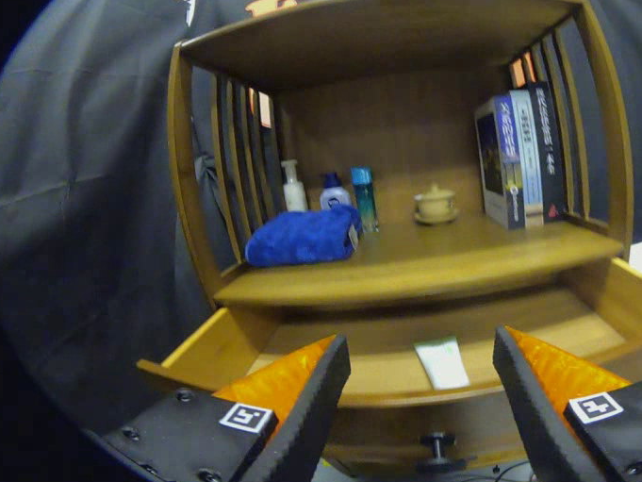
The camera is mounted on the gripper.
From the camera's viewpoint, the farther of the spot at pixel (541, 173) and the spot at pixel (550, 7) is the spot at pixel (541, 173).
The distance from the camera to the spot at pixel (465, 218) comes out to 55.9 centimetres.
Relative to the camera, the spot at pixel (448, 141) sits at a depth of 57.9 centimetres.
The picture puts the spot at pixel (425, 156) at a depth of 60.1 centimetres.
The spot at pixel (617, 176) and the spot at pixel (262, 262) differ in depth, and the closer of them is the spot at pixel (617, 176).
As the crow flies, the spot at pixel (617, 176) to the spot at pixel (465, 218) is 34.0 centimetres.
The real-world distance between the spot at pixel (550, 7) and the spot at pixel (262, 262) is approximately 62.3 centimetres.
